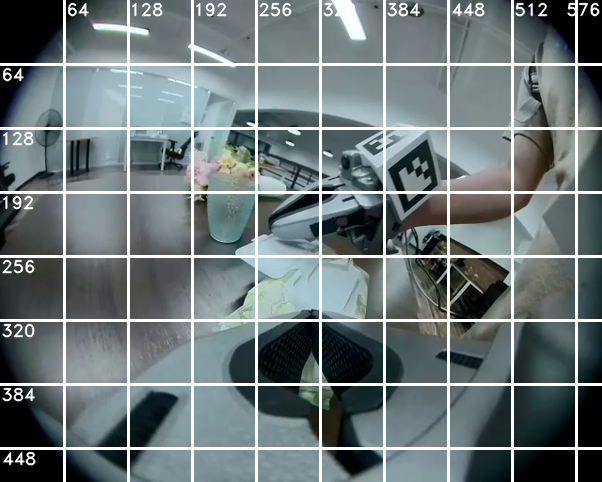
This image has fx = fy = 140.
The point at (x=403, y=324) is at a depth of 8 inches.
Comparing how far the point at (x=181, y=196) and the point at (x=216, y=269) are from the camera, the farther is the point at (x=181, y=196).
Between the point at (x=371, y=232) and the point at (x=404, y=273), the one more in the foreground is the point at (x=371, y=232).
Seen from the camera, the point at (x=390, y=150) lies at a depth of 4 inches.
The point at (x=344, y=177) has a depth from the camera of 7 inches.
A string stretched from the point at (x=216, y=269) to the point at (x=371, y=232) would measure 8 inches.
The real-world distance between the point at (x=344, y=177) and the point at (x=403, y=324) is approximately 10 inches.
